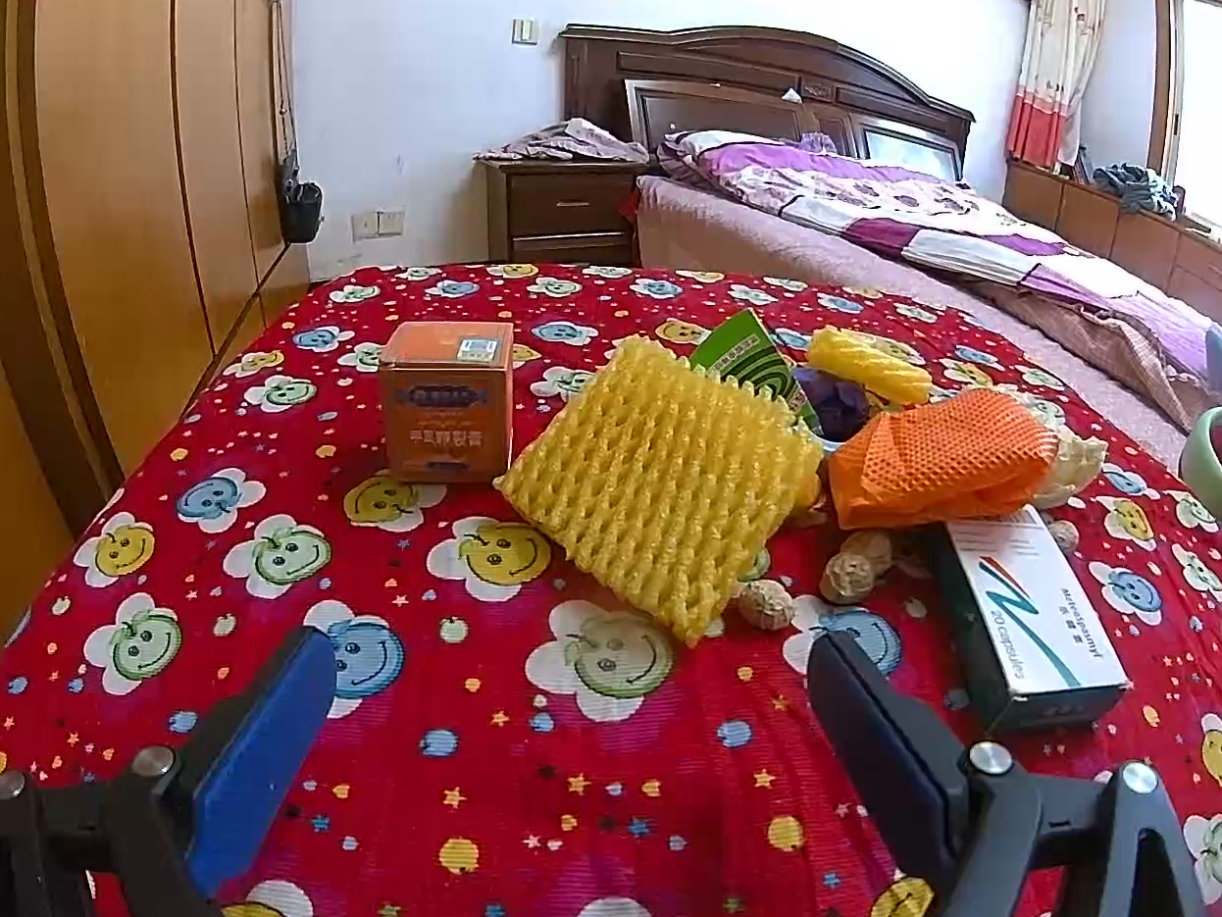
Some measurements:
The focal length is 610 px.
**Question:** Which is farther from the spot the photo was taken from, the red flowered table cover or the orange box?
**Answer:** The orange box.

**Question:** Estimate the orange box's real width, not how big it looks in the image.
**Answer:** About 45 mm.

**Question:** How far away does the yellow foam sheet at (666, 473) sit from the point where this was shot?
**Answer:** About 180 mm.

